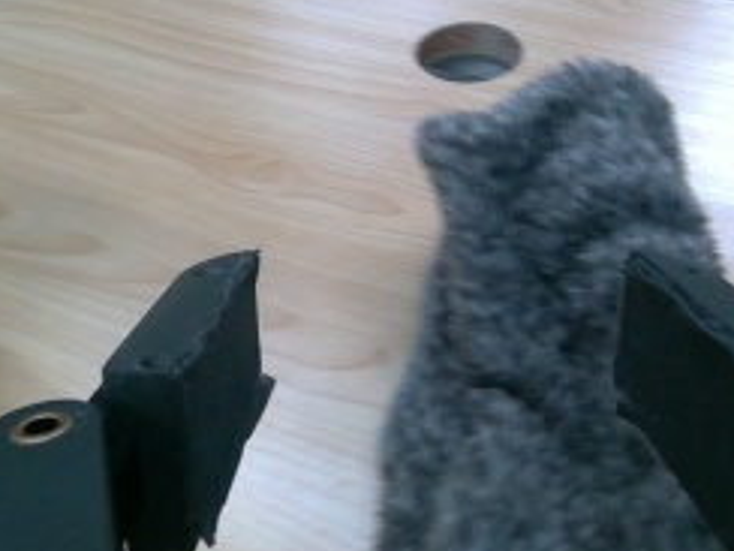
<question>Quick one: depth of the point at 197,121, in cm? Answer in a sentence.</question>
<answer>The estimated depth of the point at 197,121 from the camera is 28.7 centimeters.</answer>
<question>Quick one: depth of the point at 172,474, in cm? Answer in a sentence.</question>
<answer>The estimated depth of the point at 172,474 from the camera is 7.2 centimeters.</answer>
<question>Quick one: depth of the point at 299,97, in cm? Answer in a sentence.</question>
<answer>The estimated depth of the point at 299,97 from the camera is 29.1 centimeters.</answer>
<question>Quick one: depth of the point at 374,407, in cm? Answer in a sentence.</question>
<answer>The estimated depth of the point at 374,407 from the camera is 19.3 centimeters.</answer>
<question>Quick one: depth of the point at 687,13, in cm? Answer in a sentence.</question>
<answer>The estimated depth of the point at 687,13 from the camera is 30.3 centimeters.</answer>
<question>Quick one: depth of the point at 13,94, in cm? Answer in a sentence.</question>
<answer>The estimated depth of the point at 13,94 from the camera is 31.4 centimeters.</answer>
